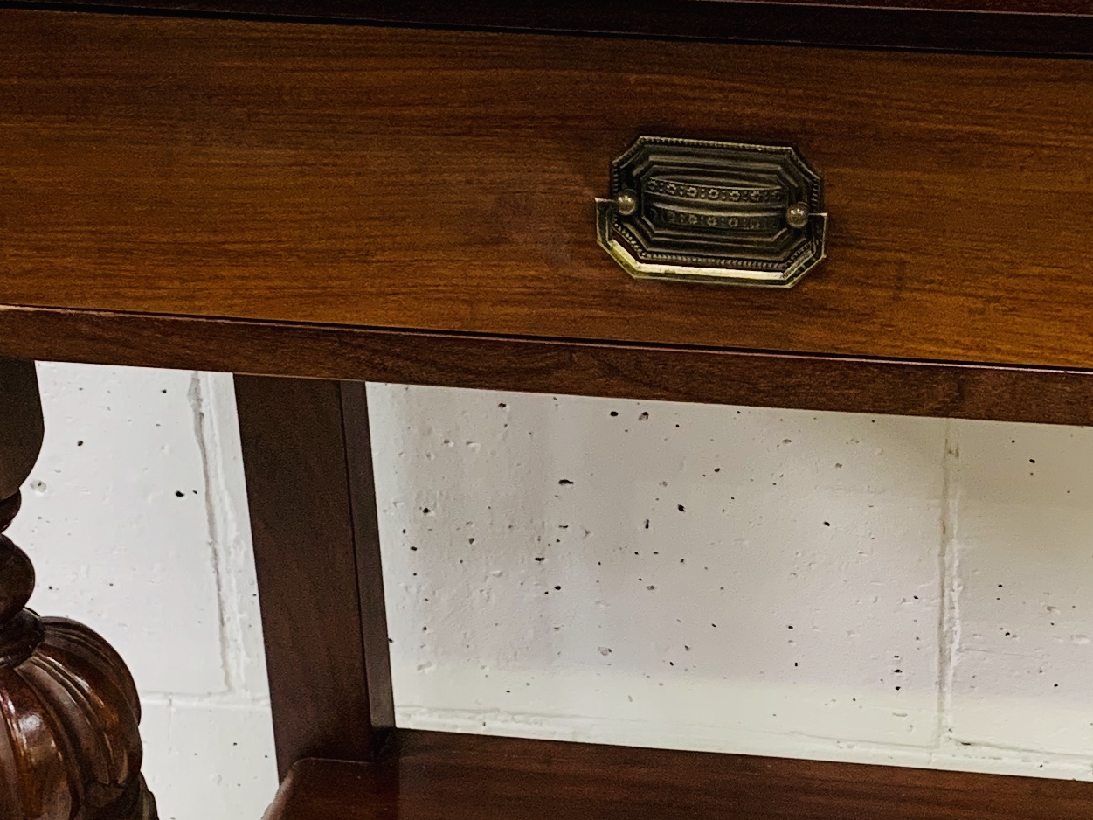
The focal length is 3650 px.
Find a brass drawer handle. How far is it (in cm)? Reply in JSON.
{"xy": [712, 213], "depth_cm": 132.5}
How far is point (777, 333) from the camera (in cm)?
133.6
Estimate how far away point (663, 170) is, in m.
1.323
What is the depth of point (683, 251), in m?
1.334
